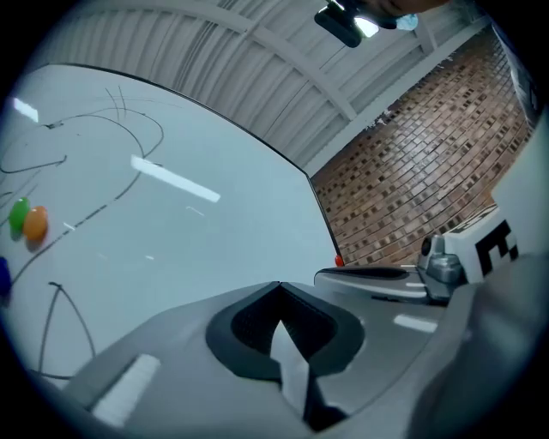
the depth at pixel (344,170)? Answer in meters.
1.073 meters
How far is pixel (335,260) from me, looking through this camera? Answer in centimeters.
28.3 centimeters
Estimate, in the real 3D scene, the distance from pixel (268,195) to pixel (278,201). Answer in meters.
0.025 meters
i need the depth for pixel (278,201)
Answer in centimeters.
25.0 centimeters
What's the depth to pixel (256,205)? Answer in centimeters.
19.9 centimeters
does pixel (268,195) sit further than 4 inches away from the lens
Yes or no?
Yes
